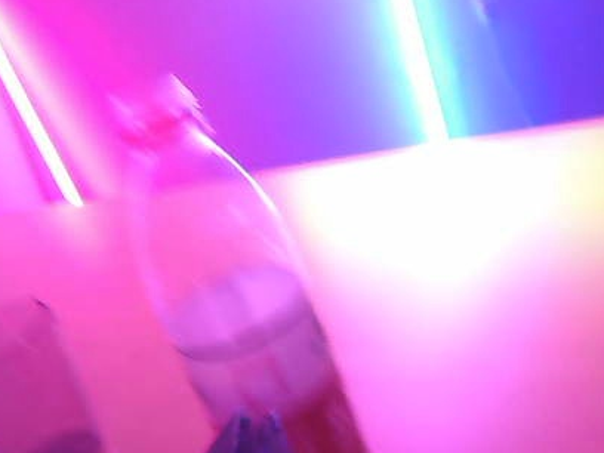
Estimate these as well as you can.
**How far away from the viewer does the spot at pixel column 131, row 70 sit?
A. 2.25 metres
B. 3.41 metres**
A. 2.25 metres

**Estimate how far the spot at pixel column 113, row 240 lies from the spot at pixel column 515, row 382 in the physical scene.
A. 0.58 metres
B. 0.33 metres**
A. 0.58 metres

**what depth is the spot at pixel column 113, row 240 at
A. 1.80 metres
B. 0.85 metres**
B. 0.85 metres

